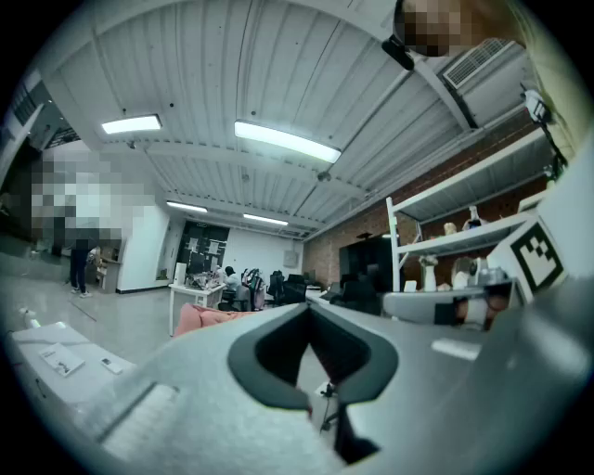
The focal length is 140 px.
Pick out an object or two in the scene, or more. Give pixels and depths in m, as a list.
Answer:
- pink seat (200, 319): 0.678 m

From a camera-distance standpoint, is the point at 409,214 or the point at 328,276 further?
the point at 328,276

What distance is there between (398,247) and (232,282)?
3144mm

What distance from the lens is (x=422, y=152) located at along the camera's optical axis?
1.488 m

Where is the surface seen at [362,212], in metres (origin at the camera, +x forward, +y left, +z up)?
(2.820, -1.268, 0.503)

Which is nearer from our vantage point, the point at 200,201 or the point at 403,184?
the point at 403,184

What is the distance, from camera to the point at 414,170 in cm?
163.3

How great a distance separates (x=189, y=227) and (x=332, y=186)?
539.8 cm

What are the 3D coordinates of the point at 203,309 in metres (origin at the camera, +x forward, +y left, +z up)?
(0.739, 0.642, -0.475)

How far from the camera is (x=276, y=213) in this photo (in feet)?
13.510

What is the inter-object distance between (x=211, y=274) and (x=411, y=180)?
3.955m

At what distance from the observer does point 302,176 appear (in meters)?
2.223

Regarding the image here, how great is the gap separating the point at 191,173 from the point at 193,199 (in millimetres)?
1243

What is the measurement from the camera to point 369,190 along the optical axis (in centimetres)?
265.6

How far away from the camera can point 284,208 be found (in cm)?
385.2

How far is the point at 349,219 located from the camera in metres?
3.197

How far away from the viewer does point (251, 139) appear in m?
1.700

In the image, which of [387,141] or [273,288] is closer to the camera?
[387,141]
